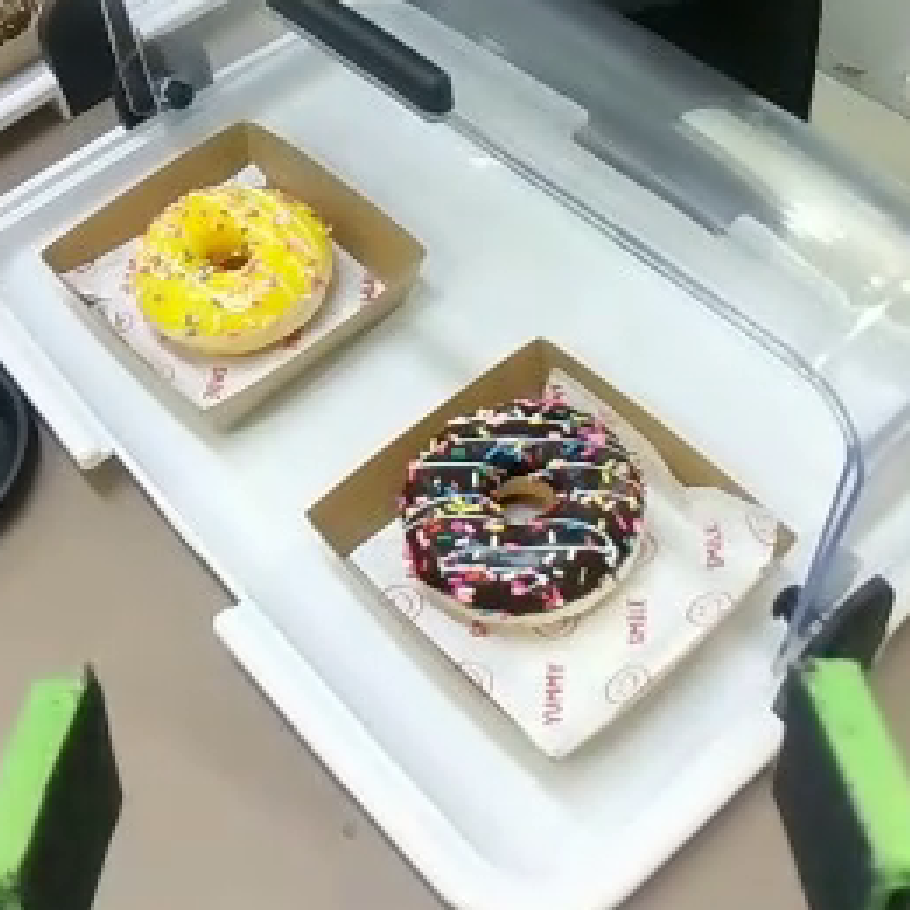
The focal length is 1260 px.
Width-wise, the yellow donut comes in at 91 mm.
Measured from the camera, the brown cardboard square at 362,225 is 591 mm away.
